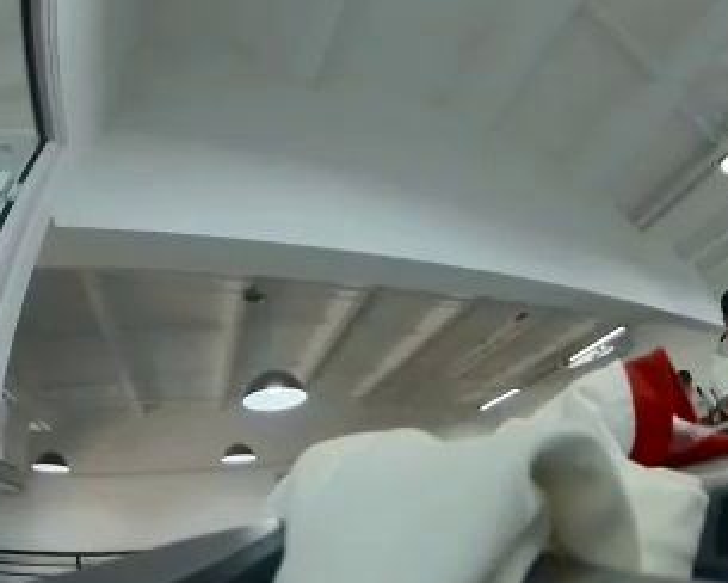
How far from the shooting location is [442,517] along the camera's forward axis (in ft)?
0.23

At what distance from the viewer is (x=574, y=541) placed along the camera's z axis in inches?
2.79

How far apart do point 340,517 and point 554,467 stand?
0.180 ft

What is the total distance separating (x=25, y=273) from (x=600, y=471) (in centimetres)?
124.0

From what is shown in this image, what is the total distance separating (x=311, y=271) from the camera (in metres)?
1.50

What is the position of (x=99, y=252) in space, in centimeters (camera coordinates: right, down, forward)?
(-94.8, -16.6, 112.3)

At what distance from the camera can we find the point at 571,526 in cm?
7.2

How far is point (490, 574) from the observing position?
0.197 ft

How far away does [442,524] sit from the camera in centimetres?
6.8

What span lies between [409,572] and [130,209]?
145.4 centimetres

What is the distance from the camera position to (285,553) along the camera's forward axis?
3.01 inches

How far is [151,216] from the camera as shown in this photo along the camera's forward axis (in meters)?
1.20

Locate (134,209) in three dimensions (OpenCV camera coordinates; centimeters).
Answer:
(-83.3, -32.3, 118.4)

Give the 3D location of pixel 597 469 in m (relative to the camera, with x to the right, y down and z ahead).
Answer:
(0.059, 0.042, 0.074)

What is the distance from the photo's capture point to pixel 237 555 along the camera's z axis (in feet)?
0.22
